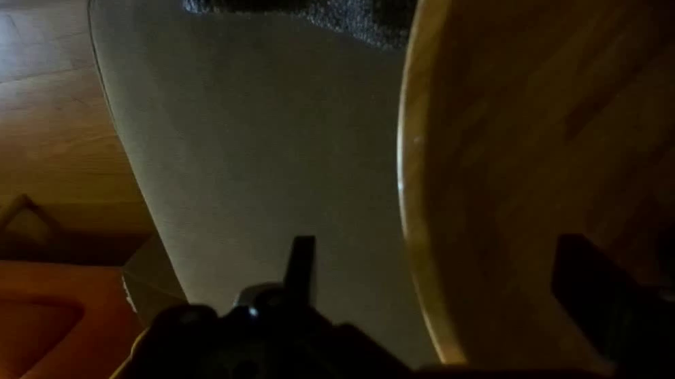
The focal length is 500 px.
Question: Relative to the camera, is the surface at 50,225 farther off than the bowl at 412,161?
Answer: yes

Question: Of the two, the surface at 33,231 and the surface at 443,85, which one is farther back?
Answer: the surface at 33,231

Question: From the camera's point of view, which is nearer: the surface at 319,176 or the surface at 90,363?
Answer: the surface at 319,176

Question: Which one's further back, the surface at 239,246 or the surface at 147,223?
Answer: the surface at 147,223

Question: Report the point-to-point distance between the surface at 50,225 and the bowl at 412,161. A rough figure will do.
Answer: 50 inches

